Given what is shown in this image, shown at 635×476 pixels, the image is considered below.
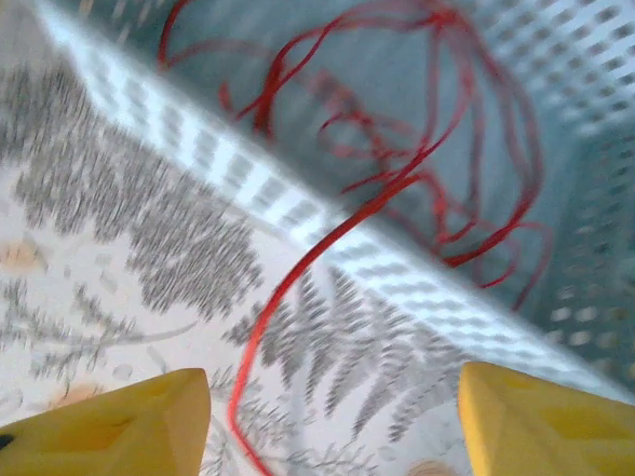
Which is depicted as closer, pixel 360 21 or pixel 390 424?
pixel 390 424

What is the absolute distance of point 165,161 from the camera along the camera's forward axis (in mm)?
201

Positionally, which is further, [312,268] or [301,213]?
[312,268]

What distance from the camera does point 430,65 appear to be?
26.7 centimetres

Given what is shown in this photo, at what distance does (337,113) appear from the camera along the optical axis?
23.6 cm

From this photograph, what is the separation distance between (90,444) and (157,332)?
11.8cm

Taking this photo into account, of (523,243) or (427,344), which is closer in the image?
(427,344)

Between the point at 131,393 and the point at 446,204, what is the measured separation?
21.0 centimetres

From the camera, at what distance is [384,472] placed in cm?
21.0

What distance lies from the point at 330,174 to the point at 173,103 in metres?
0.11

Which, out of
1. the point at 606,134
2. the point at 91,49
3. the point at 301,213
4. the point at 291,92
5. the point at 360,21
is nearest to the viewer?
the point at 91,49

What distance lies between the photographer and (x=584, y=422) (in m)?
0.07

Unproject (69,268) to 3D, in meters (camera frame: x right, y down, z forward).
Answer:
(-0.105, 0.013, 0.179)

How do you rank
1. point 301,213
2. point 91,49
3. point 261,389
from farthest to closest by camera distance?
point 261,389, point 301,213, point 91,49

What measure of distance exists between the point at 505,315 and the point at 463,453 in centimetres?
11.7

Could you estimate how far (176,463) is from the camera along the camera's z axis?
3.07 inches

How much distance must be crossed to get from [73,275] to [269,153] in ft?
0.35

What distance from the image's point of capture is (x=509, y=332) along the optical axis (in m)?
0.16

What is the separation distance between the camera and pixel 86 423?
0.241 ft

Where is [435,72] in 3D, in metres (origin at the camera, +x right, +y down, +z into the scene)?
(0.077, -0.107, 0.268)

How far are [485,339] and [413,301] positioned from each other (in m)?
0.04

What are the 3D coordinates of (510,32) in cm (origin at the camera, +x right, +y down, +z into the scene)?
(12.6, -13.4, 26.8)

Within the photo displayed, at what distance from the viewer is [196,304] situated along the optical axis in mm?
194
